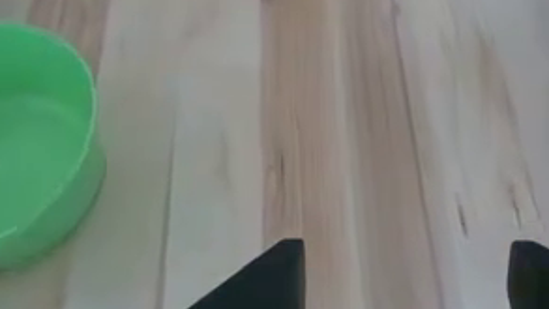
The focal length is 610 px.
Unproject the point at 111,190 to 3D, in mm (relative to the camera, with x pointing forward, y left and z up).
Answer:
(304, 77, -17)

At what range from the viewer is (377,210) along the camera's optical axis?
283 mm

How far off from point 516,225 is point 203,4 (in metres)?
0.213

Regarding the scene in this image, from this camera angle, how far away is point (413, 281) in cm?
26.4

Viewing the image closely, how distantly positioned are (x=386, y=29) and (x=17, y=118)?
0.655 ft

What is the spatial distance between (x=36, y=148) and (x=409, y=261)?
0.190 m

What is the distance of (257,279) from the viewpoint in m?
0.088

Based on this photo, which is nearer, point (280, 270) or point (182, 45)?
point (280, 270)

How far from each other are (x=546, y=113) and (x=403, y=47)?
0.276ft

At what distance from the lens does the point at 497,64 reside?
0.319 m

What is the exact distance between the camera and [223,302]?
8.1cm

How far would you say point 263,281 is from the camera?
0.285 ft

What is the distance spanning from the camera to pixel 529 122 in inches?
11.75

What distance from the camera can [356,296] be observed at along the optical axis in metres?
0.264

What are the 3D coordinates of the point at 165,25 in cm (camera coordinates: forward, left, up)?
(35.4, 6.0, 7.3)

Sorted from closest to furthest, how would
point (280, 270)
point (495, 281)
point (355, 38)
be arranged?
point (280, 270), point (495, 281), point (355, 38)

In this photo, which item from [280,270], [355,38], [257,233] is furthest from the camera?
[355,38]

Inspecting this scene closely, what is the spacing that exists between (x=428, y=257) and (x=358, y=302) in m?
0.038

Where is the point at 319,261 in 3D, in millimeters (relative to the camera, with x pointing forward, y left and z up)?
(274, -21, -48)

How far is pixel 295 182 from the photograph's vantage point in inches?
11.63

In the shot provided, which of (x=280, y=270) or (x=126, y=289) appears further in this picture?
(x=126, y=289)

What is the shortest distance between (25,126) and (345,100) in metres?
0.162
